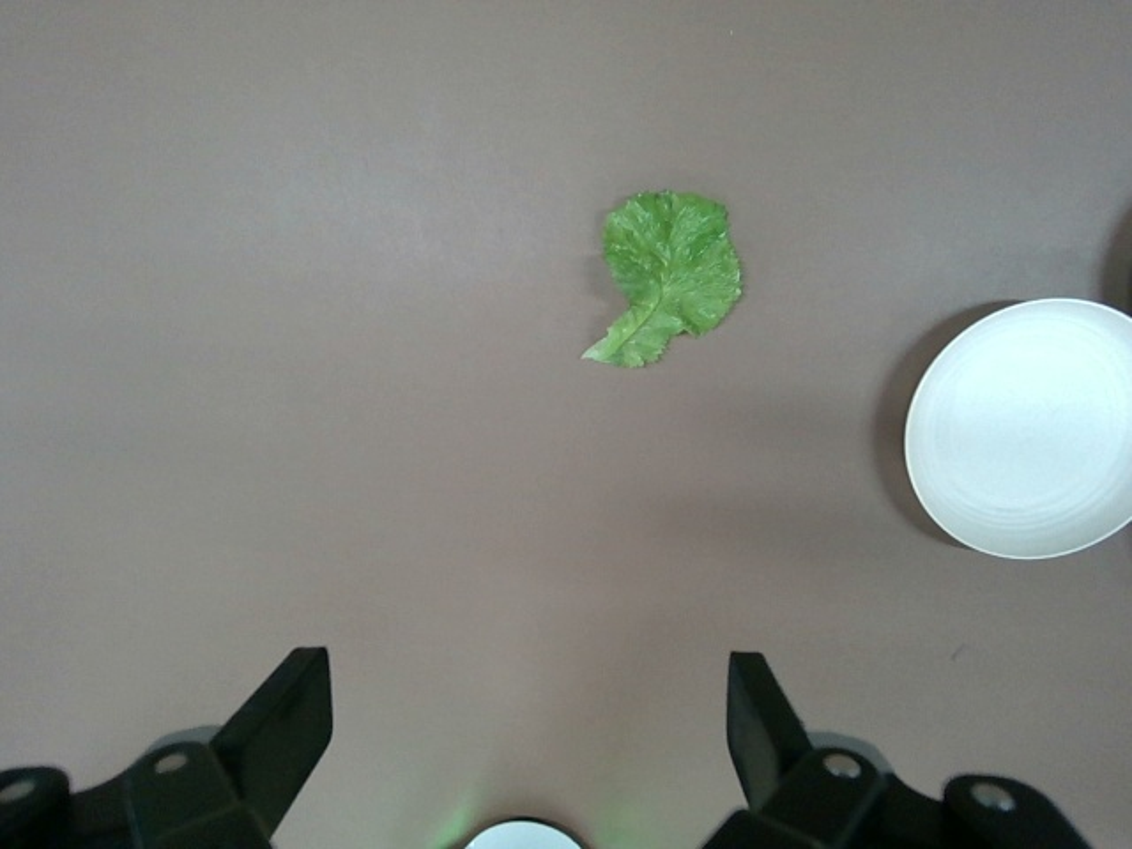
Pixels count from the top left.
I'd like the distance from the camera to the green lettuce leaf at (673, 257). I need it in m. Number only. 0.58
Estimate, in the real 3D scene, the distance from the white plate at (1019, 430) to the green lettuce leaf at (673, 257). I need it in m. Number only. 0.34
